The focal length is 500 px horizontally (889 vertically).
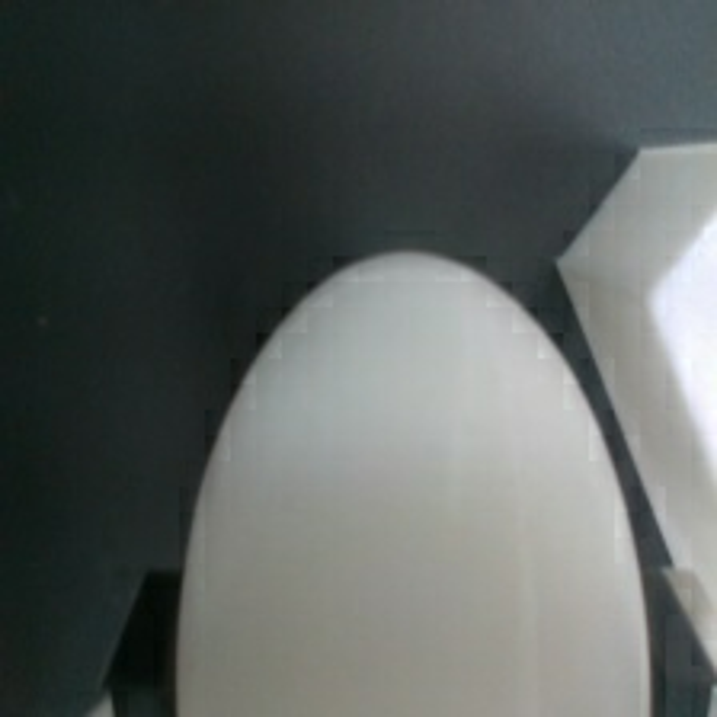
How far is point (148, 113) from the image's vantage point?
0.310ft

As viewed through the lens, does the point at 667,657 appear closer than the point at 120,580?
Yes

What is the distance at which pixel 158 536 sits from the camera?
0.103 meters

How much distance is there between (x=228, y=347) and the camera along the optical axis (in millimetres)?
100

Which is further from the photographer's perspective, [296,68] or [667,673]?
[296,68]

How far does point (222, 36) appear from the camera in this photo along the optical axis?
94 mm

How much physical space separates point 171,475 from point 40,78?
48mm

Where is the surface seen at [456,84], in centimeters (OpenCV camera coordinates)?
(1.8, -2.9, 9.7)

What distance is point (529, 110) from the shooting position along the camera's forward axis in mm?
99

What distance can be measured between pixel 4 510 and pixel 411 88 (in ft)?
0.305

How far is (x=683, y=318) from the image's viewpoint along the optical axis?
0.247 feet

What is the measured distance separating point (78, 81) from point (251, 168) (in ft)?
0.105

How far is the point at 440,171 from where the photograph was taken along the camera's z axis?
3.89 inches

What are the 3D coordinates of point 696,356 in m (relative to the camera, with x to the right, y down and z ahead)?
(0.050, 0.000, 0.076)

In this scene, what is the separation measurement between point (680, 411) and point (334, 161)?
0.064 meters

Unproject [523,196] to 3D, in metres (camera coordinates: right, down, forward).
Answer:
(0.032, -0.017, 0.100)

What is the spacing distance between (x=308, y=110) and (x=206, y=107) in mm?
19

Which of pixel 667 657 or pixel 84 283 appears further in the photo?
pixel 84 283

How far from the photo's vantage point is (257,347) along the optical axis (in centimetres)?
10.0

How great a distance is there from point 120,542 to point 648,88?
11.7cm

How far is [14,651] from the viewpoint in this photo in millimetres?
104
